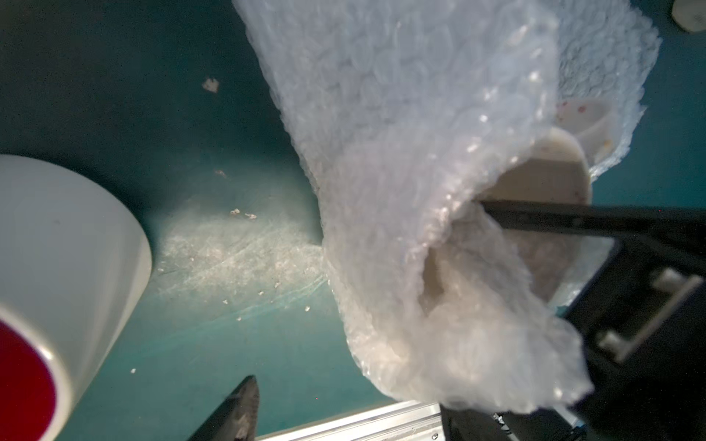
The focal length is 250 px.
How far into the scene is the spot at pixel (232, 110), counting from the camera?

Approximately 12.5 centimetres

What's the camera's distance to the spot at pixel (517, 96)?

Approximately 5.6 centimetres

For this image, is the spot at pixel (173, 51) less than 30 centimetres away from the camera?

Yes

Need depth of the spot at pixel (106, 321) from the camera.

Approximately 9.3 centimetres

